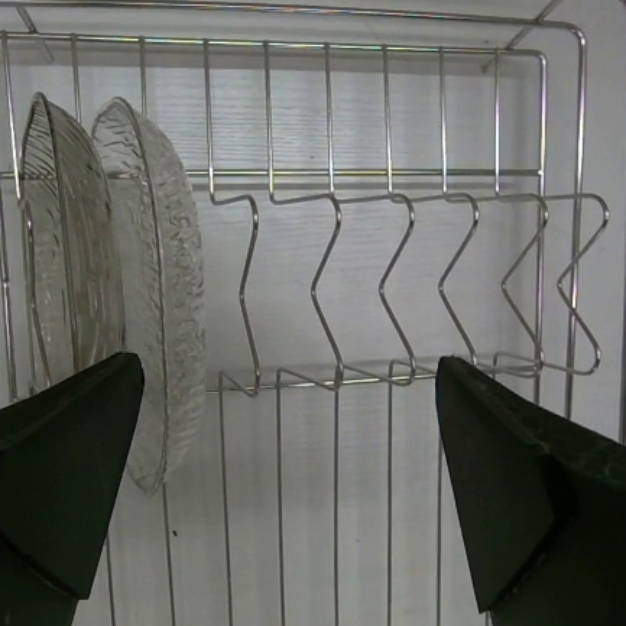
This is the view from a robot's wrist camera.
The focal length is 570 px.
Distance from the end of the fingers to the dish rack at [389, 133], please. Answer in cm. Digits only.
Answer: 20.4
